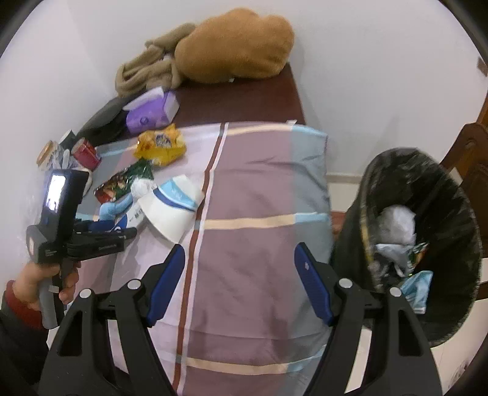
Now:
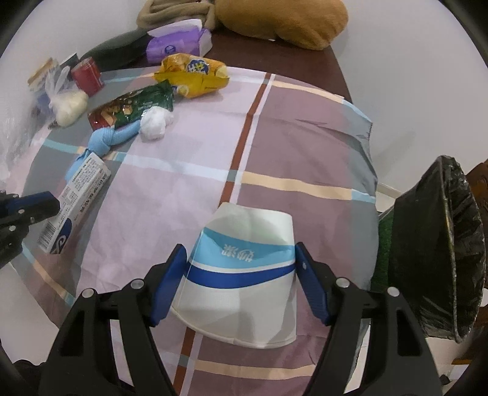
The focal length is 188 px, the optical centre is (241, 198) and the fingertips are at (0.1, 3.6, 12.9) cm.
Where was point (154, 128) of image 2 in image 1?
[143, 195]
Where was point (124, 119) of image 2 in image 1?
[121, 191]
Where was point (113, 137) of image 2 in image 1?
[115, 209]
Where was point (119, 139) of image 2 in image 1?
[120, 209]
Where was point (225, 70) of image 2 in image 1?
[183, 137]
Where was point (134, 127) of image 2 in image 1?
[128, 198]
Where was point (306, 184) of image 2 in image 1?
[253, 219]
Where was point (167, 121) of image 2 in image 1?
[151, 188]
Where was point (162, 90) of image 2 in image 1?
[142, 165]
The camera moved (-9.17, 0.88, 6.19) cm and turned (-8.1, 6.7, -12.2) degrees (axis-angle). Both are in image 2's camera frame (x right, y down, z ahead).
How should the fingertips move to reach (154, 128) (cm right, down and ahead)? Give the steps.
Same point in image 1: (143, 195)
Lens distortion: too large to triangulate
Depth by eye: about 20.9 cm
Right of the camera: about -11.2 cm
Down from the camera: about -8.8 cm
Offset = (right, down, depth) - fingertips = (-11.2, -8.8, 20.9) - (0.1, 3.6, 12.9) = (-11.3, -12.4, 8.0) cm
Between the fingers? no
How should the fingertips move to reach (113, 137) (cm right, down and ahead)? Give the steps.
Same point in image 1: (115, 209)
Lens distortion: too large to triangulate
Depth by eye: about 20.0 cm
Right of the camera: about -17.3 cm
Down from the camera: about -8.1 cm
Offset = (right, down, depth) - fingertips = (-17.3, -8.1, 20.0) - (0.1, 3.6, 12.9) = (-17.4, -11.7, 7.1) cm
Between the fingers? no
